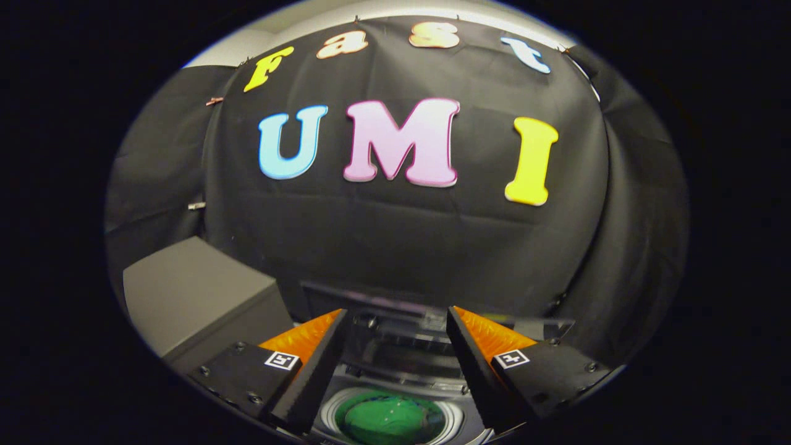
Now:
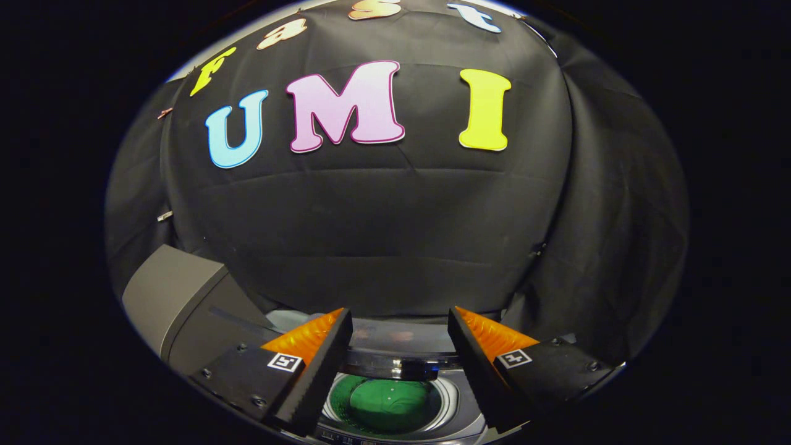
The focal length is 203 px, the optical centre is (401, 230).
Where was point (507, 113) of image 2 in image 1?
[551, 166]
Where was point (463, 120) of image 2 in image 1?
[511, 171]
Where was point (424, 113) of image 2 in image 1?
[476, 160]
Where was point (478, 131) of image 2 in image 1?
[523, 184]
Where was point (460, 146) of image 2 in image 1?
[505, 198]
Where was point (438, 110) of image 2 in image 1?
[490, 159]
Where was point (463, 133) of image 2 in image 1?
[509, 184]
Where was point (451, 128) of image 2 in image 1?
[499, 179]
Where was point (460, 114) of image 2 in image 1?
[509, 165]
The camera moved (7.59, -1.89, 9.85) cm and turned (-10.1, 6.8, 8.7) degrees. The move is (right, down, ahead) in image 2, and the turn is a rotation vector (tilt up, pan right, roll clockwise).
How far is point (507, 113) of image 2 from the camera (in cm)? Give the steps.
Match in image 1: (551, 166)
Lens distortion: too large to triangulate
Estimated depth ~ 47.1 cm
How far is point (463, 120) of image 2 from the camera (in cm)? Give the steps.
Match in image 1: (511, 171)
Lens distortion: too large to triangulate
Estimated depth ~ 49.7 cm
